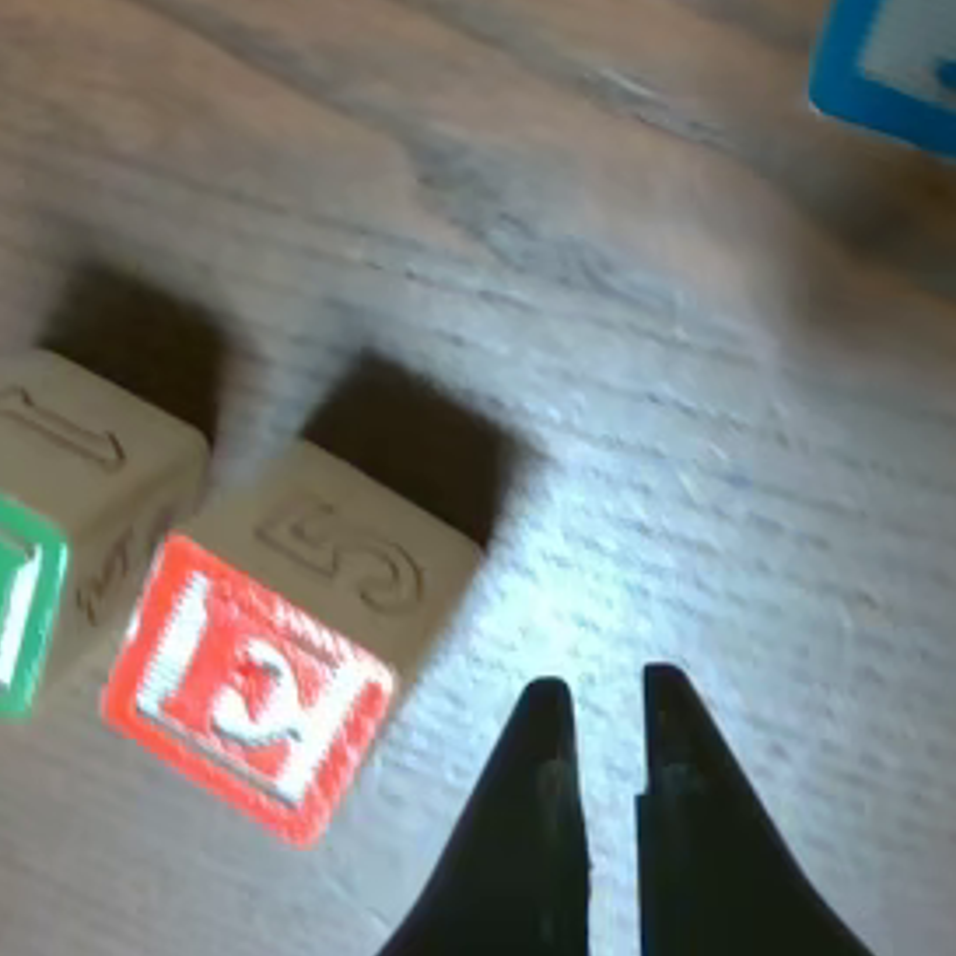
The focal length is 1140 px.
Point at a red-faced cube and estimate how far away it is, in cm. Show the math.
Position in the image: (309, 583)
Edge pixels: (189, 776), (368, 479)
Span in pixels = sqrt((368 - 189)^2 + (776 - 479)^2) = 347 px
True span: about 4.0 cm
Depth = focal length * true span / span in pixels = 1140 * 4.0 / 347 = 13.1 cm
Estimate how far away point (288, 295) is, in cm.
14.4
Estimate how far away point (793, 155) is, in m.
0.125
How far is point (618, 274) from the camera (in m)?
0.133
